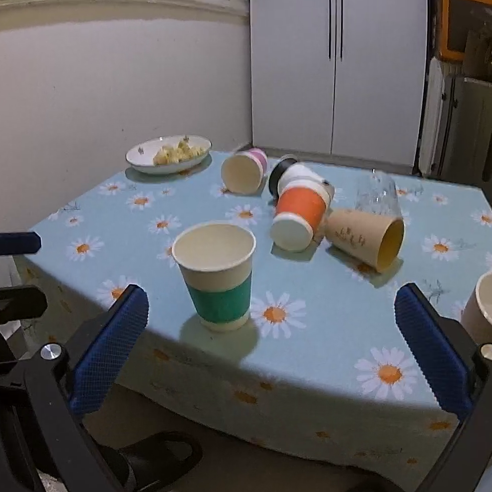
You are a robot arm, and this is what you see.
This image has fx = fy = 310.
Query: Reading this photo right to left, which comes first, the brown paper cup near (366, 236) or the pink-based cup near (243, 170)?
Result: the brown paper cup
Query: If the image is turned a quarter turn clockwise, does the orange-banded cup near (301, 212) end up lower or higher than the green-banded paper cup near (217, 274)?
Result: lower
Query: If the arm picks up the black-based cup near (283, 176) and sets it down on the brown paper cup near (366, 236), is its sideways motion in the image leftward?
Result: no
